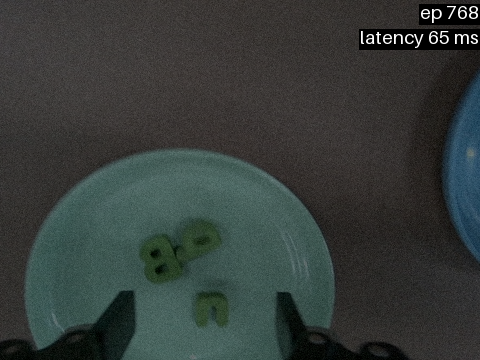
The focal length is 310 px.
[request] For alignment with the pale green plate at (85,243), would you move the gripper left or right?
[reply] Left
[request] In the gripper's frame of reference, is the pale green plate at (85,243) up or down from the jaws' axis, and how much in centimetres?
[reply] 2.8 cm up
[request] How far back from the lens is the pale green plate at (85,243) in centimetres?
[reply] Approximately 20.7 cm
